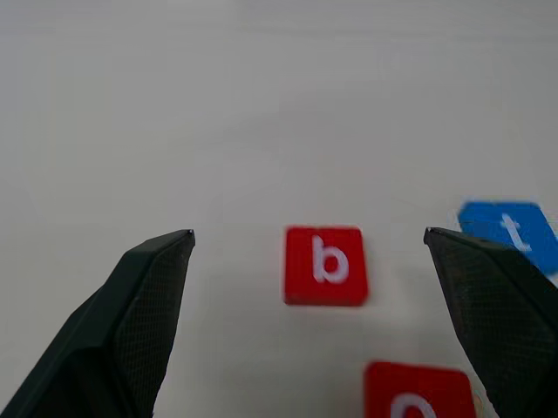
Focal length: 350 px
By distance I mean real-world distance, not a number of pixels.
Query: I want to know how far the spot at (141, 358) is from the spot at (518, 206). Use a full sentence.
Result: A straight line from the spot at (141, 358) to the spot at (518, 206) would be 167 mm long.
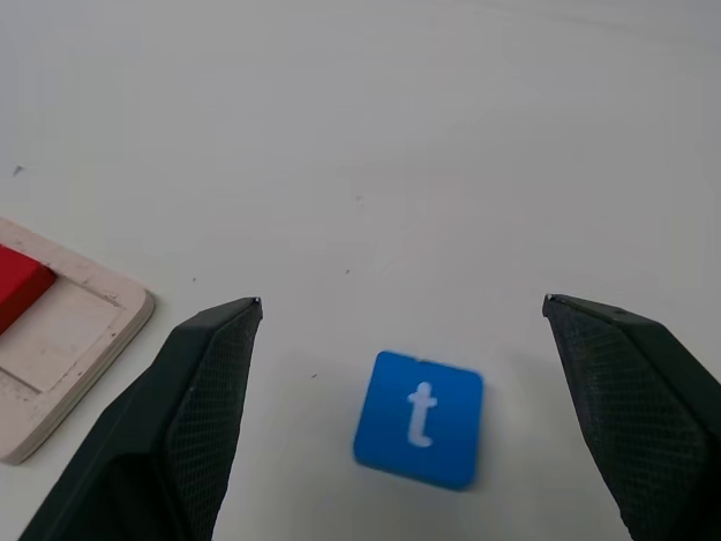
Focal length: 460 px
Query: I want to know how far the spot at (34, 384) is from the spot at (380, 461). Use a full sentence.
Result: A straight line from the spot at (34, 384) to the spot at (380, 461) would be 110 mm long.
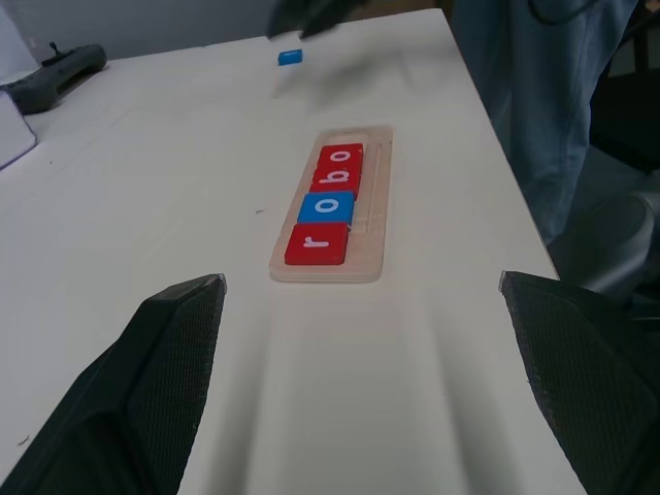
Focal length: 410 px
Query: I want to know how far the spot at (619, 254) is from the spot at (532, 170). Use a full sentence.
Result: A straight line from the spot at (619, 254) to the spot at (532, 170) would be 523 mm long.
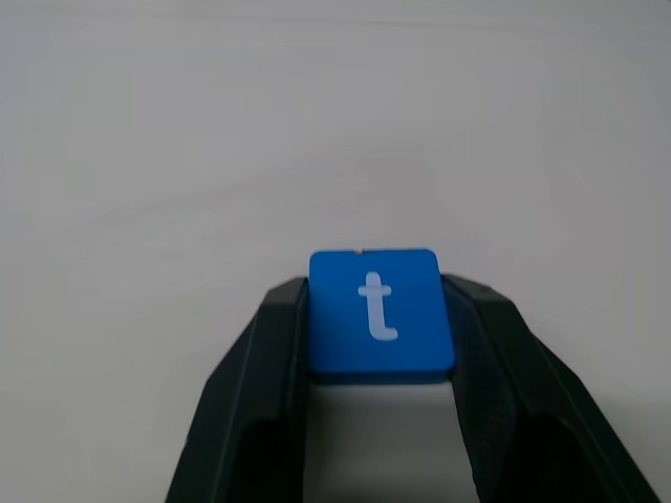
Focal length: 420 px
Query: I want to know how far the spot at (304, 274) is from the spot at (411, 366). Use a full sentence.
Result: A straight line from the spot at (304, 274) to the spot at (411, 366) would be 48 mm long.
